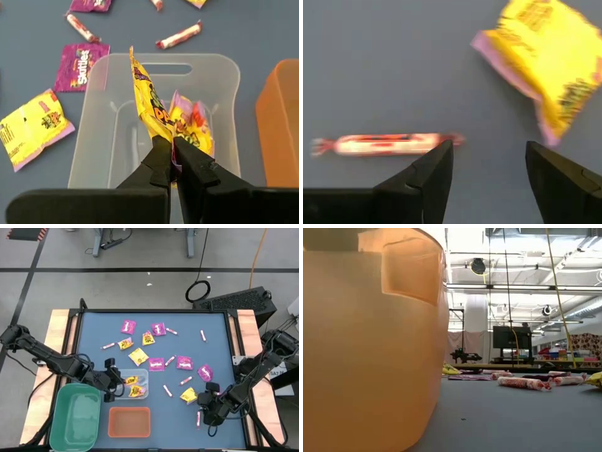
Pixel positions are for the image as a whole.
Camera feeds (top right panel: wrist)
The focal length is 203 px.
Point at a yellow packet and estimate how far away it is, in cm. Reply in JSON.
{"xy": [554, 53], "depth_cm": 10.6}
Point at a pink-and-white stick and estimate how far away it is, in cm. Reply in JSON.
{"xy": [384, 144], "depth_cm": 12.3}
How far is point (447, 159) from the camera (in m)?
0.087
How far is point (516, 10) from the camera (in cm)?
10.8
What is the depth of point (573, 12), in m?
0.118
